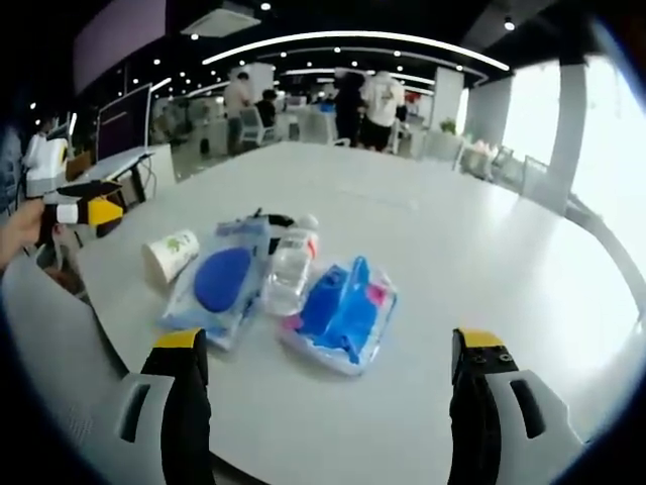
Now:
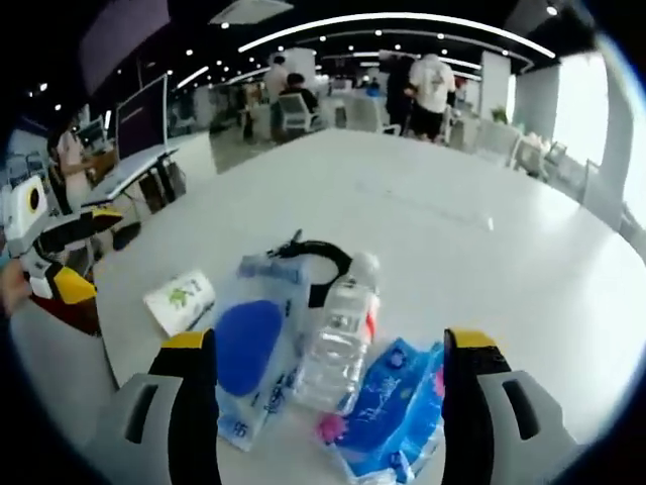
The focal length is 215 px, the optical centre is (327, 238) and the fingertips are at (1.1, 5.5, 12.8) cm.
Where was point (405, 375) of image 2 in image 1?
[341, 285]
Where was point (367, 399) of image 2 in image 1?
[314, 300]
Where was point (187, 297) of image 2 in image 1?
[180, 246]
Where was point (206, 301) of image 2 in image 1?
[192, 252]
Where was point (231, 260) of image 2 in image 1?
[209, 228]
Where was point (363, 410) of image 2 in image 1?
[312, 308]
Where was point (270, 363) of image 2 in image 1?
[242, 287]
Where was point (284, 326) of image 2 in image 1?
[252, 262]
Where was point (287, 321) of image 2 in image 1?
[254, 259]
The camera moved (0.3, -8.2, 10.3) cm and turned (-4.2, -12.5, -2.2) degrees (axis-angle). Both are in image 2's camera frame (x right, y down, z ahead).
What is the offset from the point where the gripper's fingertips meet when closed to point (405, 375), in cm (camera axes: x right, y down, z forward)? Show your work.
Match in image 1: (341, 285)
Lens distortion: too large to triangulate
Depth ≈ 15.8 cm
Right of the camera ≈ 7.1 cm
Down from the camera ≈ 12.5 cm
From the fingertips = (right, down, depth) - fingertips = (7.1, 12.5, 15.8) - (1.1, 5.5, 12.8) = (6.0, 7.0, 3.0) cm
If I closed now, would that point be between the fingertips? no
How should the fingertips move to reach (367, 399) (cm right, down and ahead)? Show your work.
Match in image 1: (314, 300)
Lens distortion: too large to triangulate
Depth ≈ 14.5 cm
Right of the camera ≈ 3.5 cm
Down from the camera ≈ 14.0 cm
From the fingertips = (right, down, depth) - fingertips = (3.5, 14.0, 14.5) - (1.1, 5.5, 12.8) = (2.4, 8.5, 1.7) cm
If I closed now, would that point be between the fingertips? no
